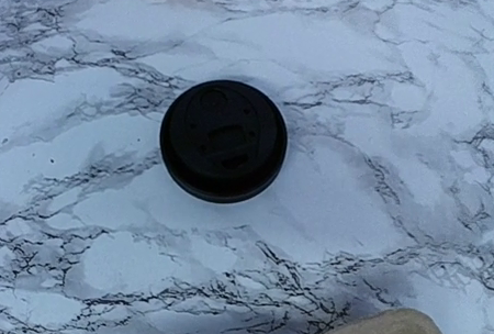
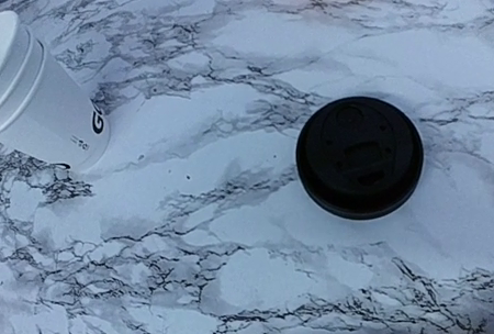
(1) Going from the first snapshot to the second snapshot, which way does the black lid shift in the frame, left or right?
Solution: right
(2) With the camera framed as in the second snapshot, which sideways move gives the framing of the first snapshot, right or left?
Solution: right
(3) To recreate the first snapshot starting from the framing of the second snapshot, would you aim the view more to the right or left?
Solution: right
